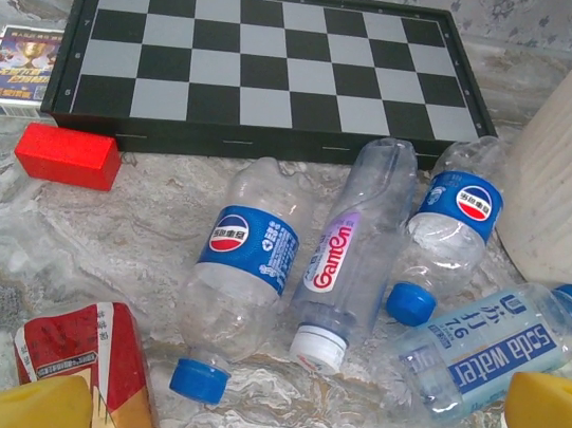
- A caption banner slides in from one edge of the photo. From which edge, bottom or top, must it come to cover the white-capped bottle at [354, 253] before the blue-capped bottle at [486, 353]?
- top
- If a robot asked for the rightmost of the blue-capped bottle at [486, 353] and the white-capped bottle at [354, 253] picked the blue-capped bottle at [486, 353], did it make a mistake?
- no
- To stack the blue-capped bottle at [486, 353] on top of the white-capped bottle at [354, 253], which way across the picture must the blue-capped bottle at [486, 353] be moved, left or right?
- left
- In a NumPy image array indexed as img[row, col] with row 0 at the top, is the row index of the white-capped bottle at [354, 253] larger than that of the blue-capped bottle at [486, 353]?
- no
